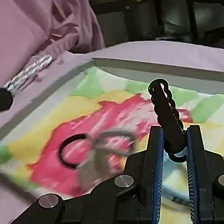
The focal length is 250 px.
Question: Which is nearest the camera out of the black hair clip at (164, 110) and the spot at (79, 133)? Reply in plain English.
Answer: The closer one is the black hair clip at (164, 110).

Question: How much farther than the spot at (82, 143) is the spot at (109, 51) from the camera? No need to be exact. Reply in plain English.
Answer: Something like 28cm.

Question: The spot at (118, 221) is less than 4cm from camera, true?
Answer: nope

